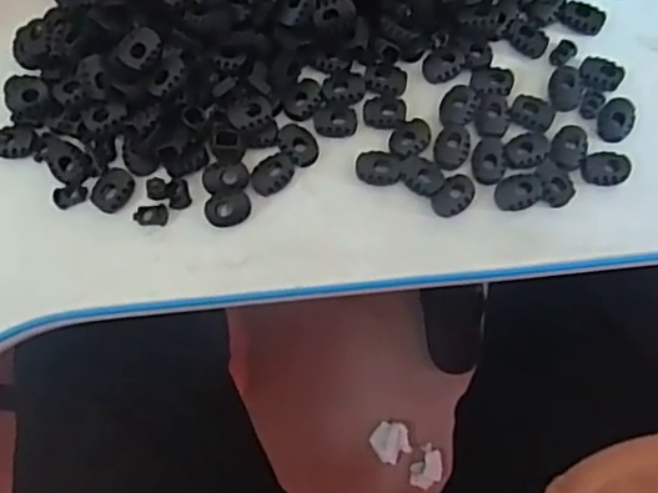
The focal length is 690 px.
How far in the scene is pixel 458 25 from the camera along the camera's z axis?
1.139 ft

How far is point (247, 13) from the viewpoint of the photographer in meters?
0.335

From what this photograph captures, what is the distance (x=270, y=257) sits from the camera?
335 mm

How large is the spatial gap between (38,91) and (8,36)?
2.07 inches

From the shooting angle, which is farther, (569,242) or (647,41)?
(647,41)

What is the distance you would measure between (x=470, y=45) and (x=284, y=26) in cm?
9.6

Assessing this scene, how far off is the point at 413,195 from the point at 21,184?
0.191 meters

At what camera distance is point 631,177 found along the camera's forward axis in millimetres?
332

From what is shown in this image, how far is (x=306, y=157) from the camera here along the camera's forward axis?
341 millimetres

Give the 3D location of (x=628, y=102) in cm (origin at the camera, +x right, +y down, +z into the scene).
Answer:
(15.2, -7.2, 33.9)

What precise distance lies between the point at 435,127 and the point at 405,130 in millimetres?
15

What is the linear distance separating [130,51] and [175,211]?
0.260 ft

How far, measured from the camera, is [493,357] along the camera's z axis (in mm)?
466

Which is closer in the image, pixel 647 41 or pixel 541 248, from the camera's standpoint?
pixel 541 248

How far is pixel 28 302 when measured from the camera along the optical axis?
33.7cm

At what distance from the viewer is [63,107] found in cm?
34.6

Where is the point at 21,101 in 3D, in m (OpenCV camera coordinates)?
(-0.151, -0.072, 0.346)

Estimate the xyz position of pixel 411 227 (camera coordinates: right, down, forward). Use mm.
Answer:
(40, -9, 335)

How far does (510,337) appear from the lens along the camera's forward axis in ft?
1.505

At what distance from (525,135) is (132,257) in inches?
7.87
